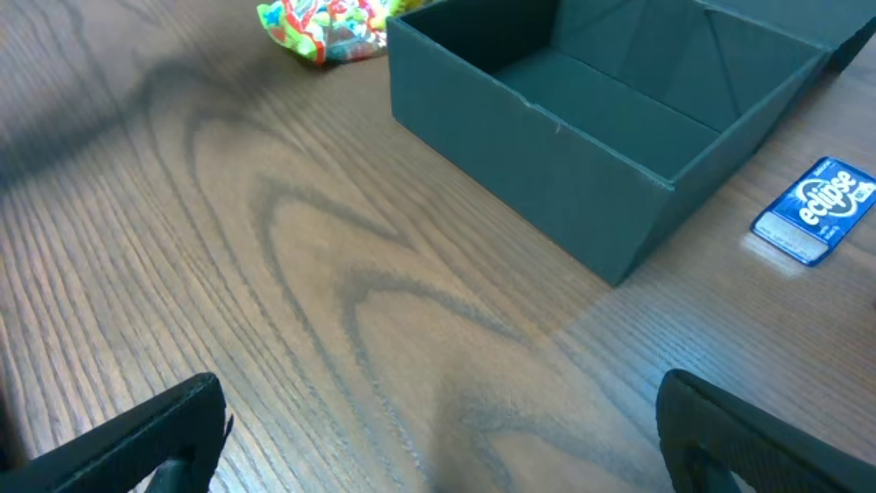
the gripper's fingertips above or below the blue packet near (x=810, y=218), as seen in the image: below
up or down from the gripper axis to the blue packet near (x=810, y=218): down
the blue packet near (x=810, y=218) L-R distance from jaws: 0.218m right
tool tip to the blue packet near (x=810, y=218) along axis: 0.169m
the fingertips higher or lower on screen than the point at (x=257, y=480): higher
